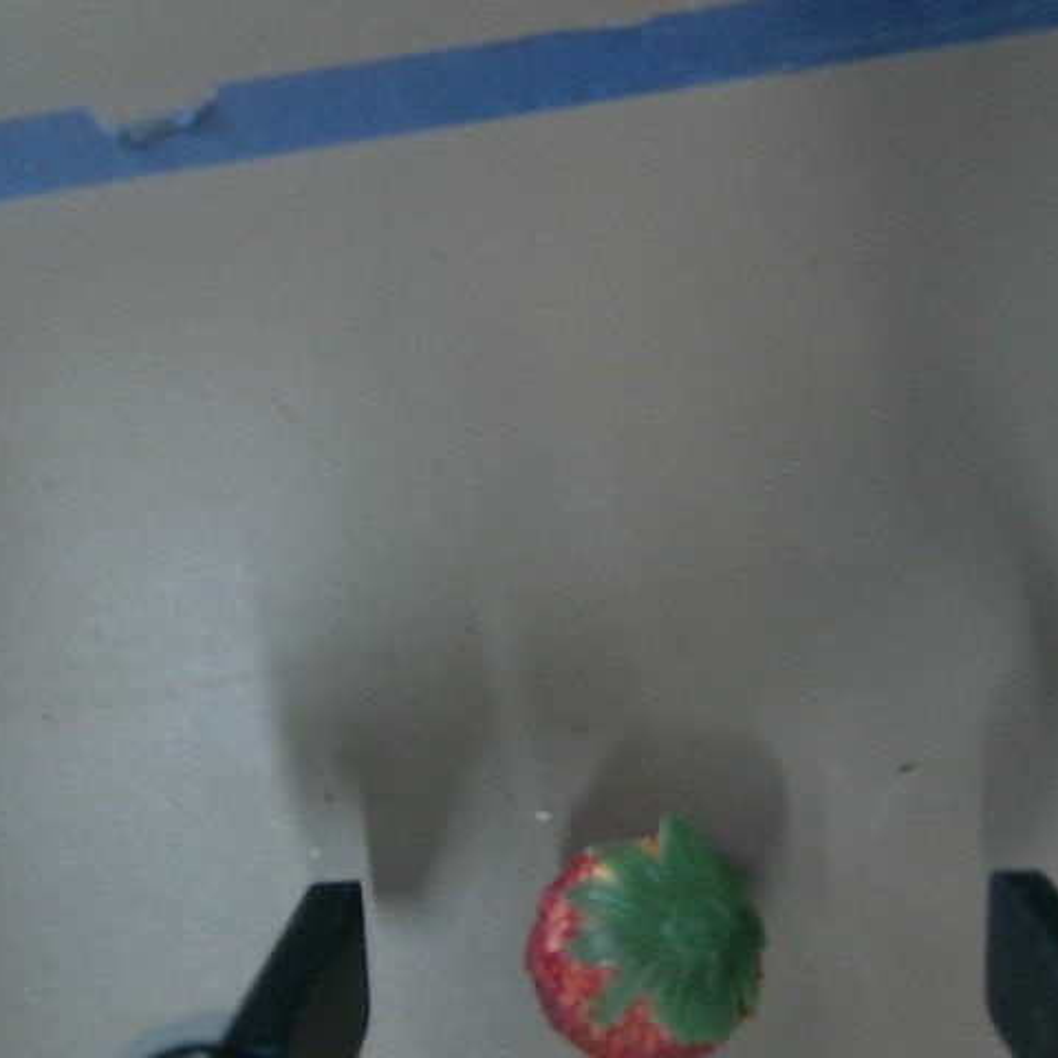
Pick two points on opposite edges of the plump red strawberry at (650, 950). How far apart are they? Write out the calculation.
Actual size ≈ 3.0 cm
Edges: (540, 995), (753, 908)
Apparent size = √((753 − 540)² + (995 − 908)²) = 230 px
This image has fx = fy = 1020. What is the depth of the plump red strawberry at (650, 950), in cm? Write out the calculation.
Distance = focal length × actual size ÷ apparent size = 1020 × 3.0 ÷ 230 = 13.3 cm
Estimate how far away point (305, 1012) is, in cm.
11.6
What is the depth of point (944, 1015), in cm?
16.6
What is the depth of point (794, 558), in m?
0.152
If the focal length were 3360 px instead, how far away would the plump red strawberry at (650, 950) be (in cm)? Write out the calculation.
Distance = focal length × actual size ÷ apparent size = 3360 × 3.0 ÷ 230 = 43.8 cm
